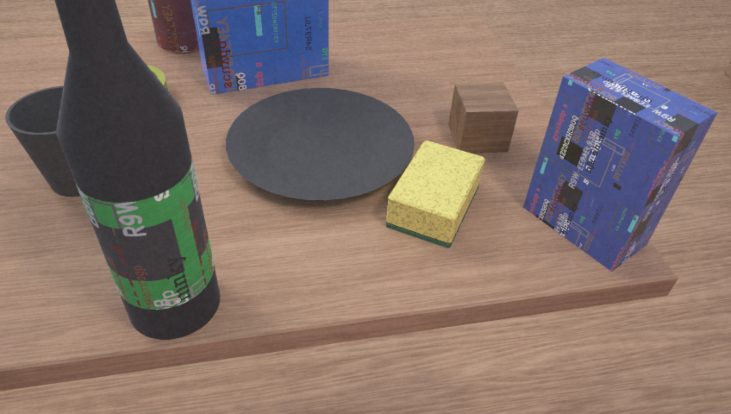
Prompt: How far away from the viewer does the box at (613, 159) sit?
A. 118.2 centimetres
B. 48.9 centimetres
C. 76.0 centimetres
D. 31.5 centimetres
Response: B. 48.9 centimetres

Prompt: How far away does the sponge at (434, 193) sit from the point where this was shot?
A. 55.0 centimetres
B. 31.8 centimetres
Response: A. 55.0 centimetres

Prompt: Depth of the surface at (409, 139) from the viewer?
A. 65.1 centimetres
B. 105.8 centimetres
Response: A. 65.1 centimetres

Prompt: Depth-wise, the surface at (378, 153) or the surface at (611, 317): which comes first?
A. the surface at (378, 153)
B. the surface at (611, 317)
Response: A. the surface at (378, 153)

